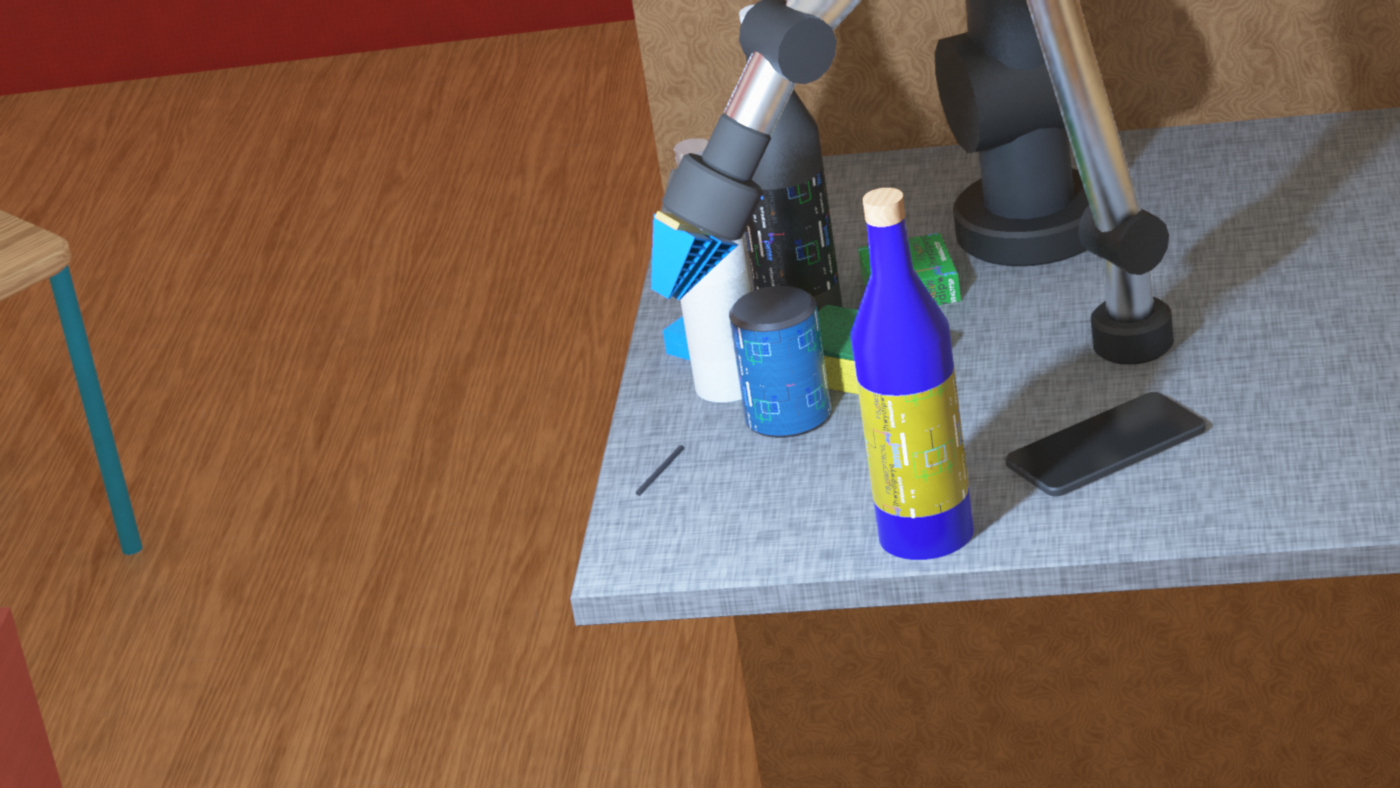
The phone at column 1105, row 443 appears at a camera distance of two hundred seventy-six centimetres.
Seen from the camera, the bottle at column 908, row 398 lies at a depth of two hundred fifty-nine centimetres.
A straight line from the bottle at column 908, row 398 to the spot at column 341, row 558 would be one hundred ninety-eight centimetres long.
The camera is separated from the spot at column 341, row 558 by four hundred forty-six centimetres.
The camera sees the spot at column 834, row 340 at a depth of two hundred ninety-one centimetres.
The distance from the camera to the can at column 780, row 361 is two hundred eighty-two centimetres.
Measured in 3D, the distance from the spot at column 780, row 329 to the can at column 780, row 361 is three centimetres.
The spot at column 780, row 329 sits two hundred eighty centimetres from the camera.
